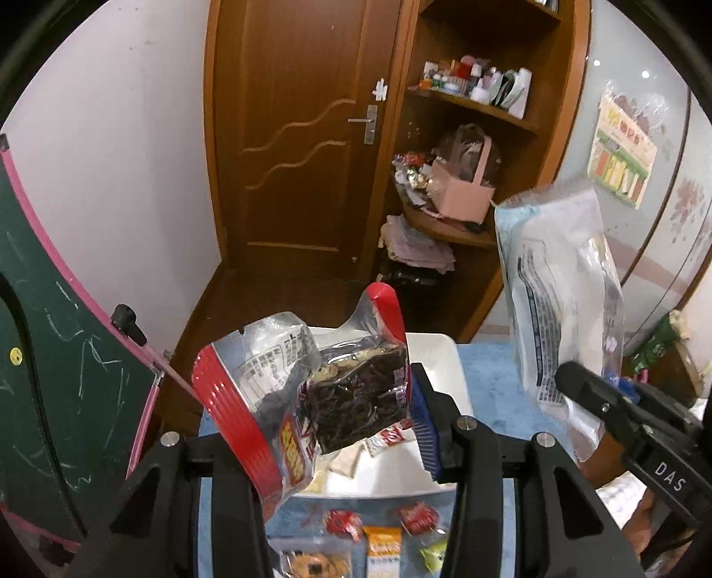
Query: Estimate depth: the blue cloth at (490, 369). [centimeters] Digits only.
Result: 49.0
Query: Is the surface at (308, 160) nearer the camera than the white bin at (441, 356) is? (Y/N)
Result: N
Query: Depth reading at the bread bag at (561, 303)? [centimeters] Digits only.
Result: 11.2
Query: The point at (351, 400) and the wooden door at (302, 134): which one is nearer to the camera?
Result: point at (351, 400)
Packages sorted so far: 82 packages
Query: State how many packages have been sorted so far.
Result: 82 packages
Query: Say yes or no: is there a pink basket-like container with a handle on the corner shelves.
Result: Yes, a pink container with a handle sits on one of the shelves.
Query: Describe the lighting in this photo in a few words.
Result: Bright, fairly even indoor lighting
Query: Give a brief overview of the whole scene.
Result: Black grippers hold up a clear and red plastic package and a whitish package over a table with a blue covering. A white tray and several small packaged items are on the table. Behind it are a closed brown door, corner shelves with assorted items, and a green chalkboard with a pink edge.
